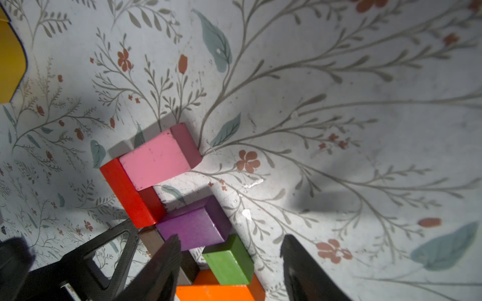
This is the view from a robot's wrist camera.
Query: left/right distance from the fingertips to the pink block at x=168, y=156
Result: 4.4 centimetres left, more or less.
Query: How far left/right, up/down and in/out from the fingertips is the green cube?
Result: 0.6 centimetres left, 3.5 centimetres down and 1.6 centimetres forward to get there.
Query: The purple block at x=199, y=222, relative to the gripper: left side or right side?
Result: That's left.
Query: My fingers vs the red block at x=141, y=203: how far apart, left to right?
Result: Roughly 7.8 centimetres left.
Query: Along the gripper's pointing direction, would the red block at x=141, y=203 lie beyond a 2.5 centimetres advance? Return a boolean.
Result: True
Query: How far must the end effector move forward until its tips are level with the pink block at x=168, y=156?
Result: About 3.5 centimetres, forward only.
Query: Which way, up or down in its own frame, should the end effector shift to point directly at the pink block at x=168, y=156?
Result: In gripper coordinates, pointing straight at the pink block at x=168, y=156 requires the gripper to move up.
